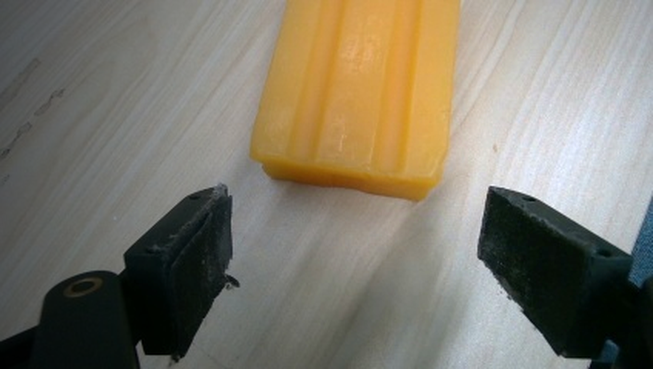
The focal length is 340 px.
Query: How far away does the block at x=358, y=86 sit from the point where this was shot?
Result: 12.4 cm
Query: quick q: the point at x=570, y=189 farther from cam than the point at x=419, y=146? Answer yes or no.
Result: Yes
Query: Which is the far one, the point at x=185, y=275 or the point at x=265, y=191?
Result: The point at x=265, y=191
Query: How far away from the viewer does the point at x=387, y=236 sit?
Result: 13.9 cm
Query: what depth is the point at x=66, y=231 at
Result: 15.2 cm
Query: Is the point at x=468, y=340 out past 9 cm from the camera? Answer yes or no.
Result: Yes
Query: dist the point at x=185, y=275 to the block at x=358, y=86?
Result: 8.8 cm
